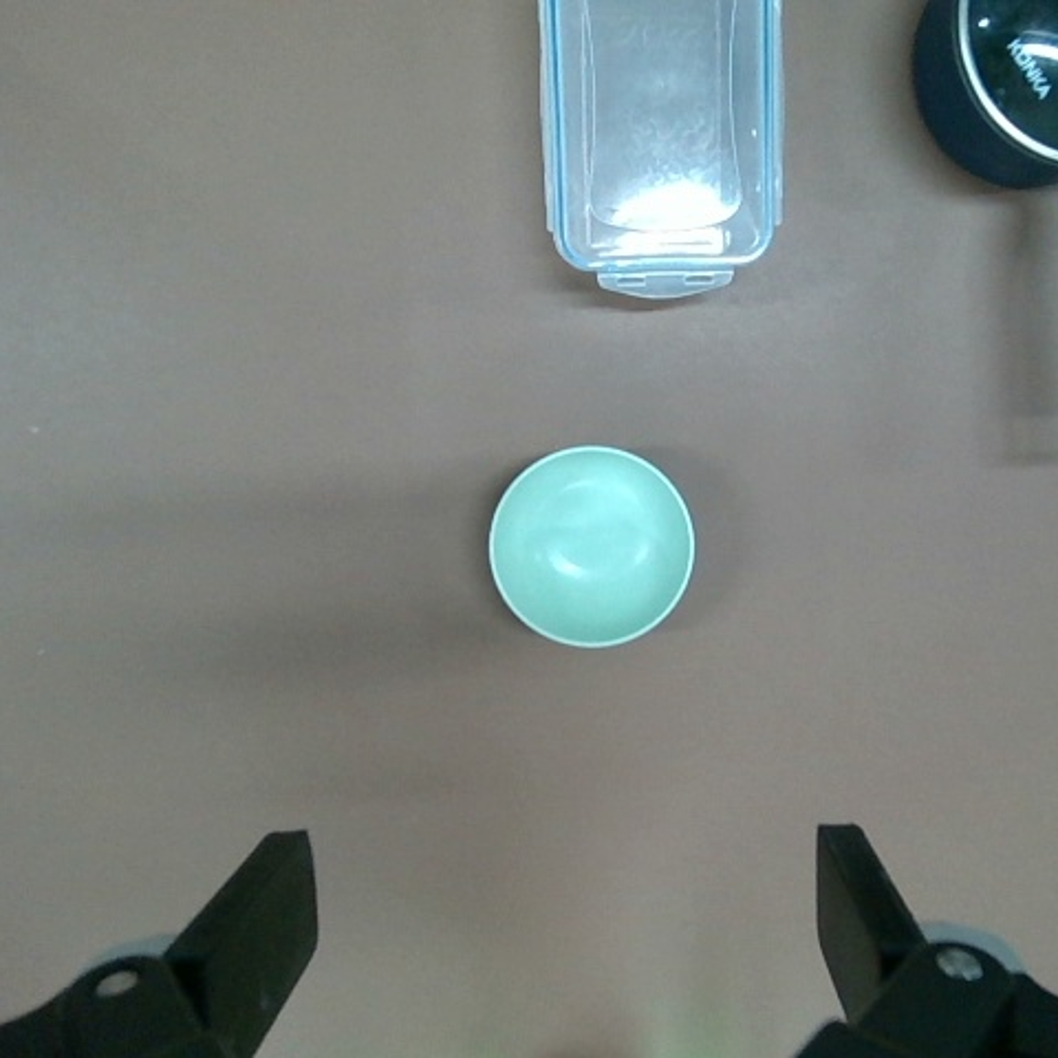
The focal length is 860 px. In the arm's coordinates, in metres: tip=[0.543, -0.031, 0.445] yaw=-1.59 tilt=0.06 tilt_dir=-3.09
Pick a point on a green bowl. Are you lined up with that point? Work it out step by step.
Green bowl: pixel (589, 530)
Going straight down, the gripper lands at: (597, 510)
Error right in the image ≈ -0.006 m
Error up in the image ≈ -0.013 m
Image right, in the arm's axes = (cos(yaw), sin(yaw)) = (cos(-1.59), sin(-1.59)) = (-0.019, -1.000)
Image up, in the arm's axes = (-sin(yaw), cos(yaw)) = (1.000, -0.019)
Move = error right × image right + error up × image up = -0.006 × (-0.019, -1.000) + (-0.013) × (1.000, -0.019) = (-0.013, 0.006) m
Target = tip + move = (0.543, -0.031) + (-0.013, 0.006) = (0.530, -0.025) m
Distance to move = √((-0.013)² + 0.006²) = 0.014 m
Lined up (within 0.02 m)? 0.014 < 0.02, so yes
